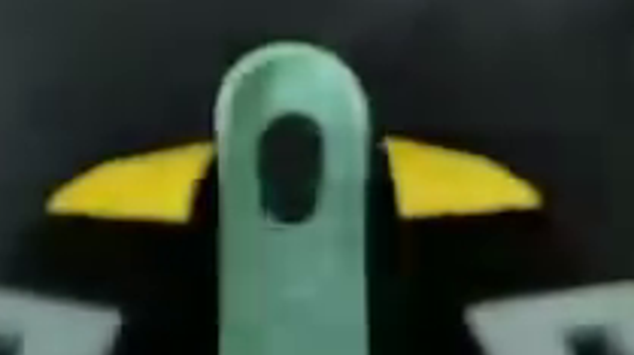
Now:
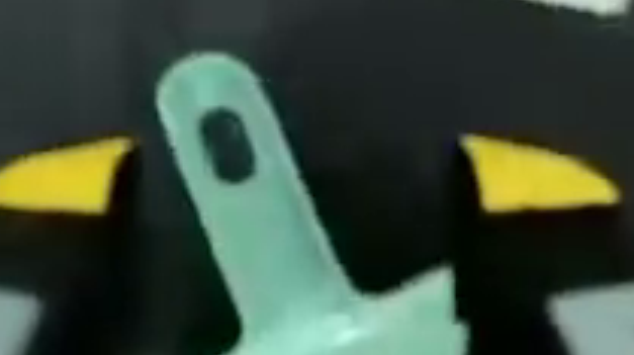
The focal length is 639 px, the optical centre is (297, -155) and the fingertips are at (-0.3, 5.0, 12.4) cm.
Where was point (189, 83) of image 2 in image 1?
[267, 83]
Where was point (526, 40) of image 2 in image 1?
out of view
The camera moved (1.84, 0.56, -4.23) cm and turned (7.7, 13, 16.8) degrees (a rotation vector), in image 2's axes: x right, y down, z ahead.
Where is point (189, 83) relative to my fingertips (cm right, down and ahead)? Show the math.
Same point in image 1: (267, 83)
Lens distortion: large, but it has little effect on this depth
Corrected for the turn = (267, 83) rotated by (-7.7, -13, -16.8) degrees = (204, 214)
Parallax in y = 214 - 83 = 131 px
Pixels from centre = 214 - (-155) = 369 px
Depth = (focal length * move down - pixels from centre * move ahead) / parallax = (639 * 0.56 - 369 * (-4.23)) / 131 = (357.84 - (-1560.87)) / 131 = 1918.71 / 131 = 14.6 cm
Right of the camera: about -2.6 cm
Down from the camera: about 5.8 cm
Offset = (right, down, depth) - fingertips = (-2.6, 5.8, 14.6) - (-0.3, 5.0, 12.4) = (-2.3, 0.8, 2.2) cm
Between the fingers? no
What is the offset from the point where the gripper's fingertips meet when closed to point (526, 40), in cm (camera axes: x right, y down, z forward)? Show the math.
Same point in image 1: out of view, so can't triangulate
Depth: about 21.4 cm
Right of the camera: about 8.3 cm
Down from the camera: about 7.1 cm
Offset = (right, down, depth) - fingertips = (8.3, 7.1, 21.4) - (-0.3, 5.0, 12.4) = (8.6, 2.1, 9.0) cm
Between the fingers? no
